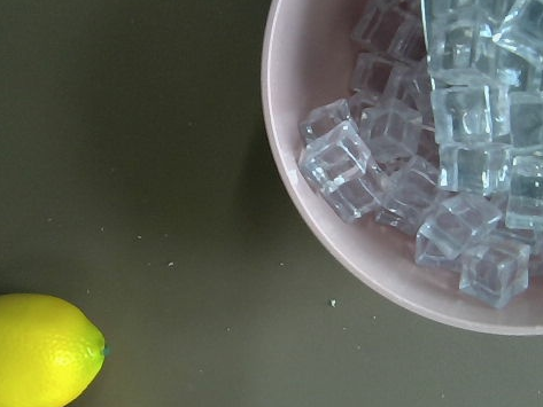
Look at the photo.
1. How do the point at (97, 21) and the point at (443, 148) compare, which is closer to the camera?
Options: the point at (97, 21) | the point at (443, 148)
the point at (443, 148)
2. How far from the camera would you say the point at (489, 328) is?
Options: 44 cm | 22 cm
22 cm
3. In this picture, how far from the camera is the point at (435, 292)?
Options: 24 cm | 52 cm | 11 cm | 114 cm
24 cm
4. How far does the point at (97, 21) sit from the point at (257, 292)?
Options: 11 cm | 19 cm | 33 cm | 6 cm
19 cm
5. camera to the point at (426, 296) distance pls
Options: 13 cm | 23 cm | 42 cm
23 cm
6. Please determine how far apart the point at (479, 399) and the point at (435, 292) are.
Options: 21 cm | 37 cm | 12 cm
12 cm
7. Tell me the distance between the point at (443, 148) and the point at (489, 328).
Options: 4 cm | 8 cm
8 cm
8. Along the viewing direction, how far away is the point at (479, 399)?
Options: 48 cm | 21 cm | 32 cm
32 cm
